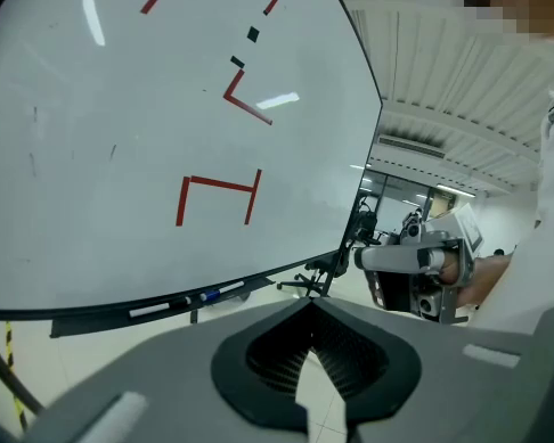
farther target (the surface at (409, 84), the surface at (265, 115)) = surface at (409, 84)
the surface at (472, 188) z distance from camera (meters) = 2.9
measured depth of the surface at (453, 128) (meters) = 1.5
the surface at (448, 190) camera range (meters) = 3.3
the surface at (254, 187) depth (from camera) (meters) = 0.4
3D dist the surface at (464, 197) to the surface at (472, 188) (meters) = 0.4
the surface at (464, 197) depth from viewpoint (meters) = 3.1
